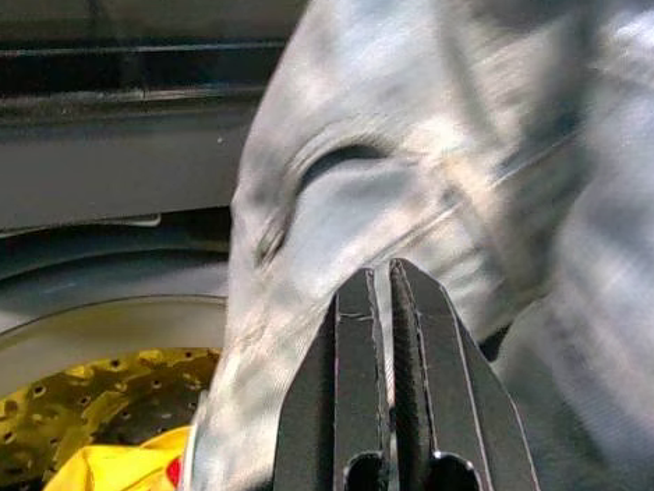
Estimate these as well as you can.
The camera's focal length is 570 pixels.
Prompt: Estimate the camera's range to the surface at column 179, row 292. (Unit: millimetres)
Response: 390

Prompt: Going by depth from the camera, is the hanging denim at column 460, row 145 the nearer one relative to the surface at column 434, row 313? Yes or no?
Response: no

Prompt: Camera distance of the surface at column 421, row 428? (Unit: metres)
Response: 0.073

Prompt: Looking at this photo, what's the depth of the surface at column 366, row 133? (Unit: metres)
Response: 0.181

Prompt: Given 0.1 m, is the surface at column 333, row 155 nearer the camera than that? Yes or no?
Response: no

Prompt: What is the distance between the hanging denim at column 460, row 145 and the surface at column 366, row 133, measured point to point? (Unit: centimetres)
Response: 3.0

